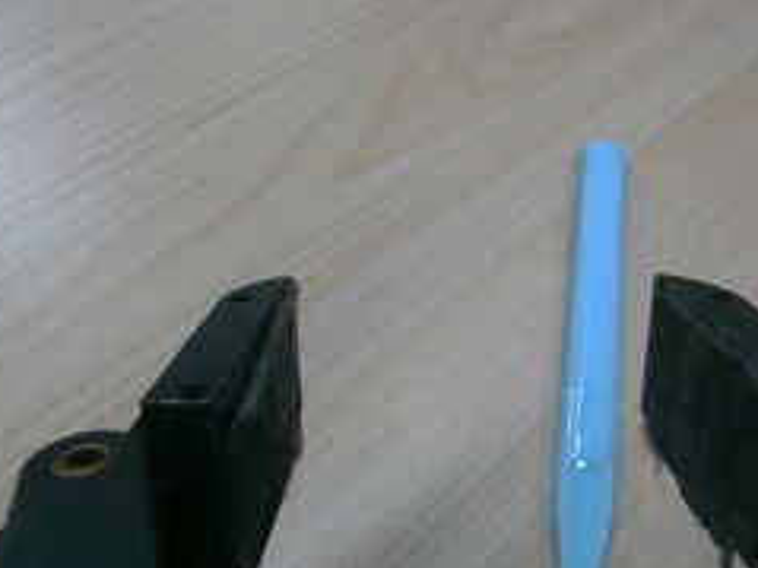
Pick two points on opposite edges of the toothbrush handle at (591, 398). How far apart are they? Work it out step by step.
Physical span ≈ 1.3 cm
Endpoints: (562, 397), (619, 399)
Span in pixels = √((619 − 562)² + (399 − 397)²) = 57 px
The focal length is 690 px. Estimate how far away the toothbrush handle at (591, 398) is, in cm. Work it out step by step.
Depth = focal length × physical span ÷ span in pixels = 690 × 1.3 ÷ 57 = 15.7 cm
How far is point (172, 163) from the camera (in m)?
0.202
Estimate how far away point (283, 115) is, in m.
0.218
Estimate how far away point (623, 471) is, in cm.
14.8
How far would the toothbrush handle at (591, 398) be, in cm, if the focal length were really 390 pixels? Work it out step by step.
Depth = focal length × physical span ÷ span in pixels = 390 × 1.3 ÷ 57 = 8.9 cm
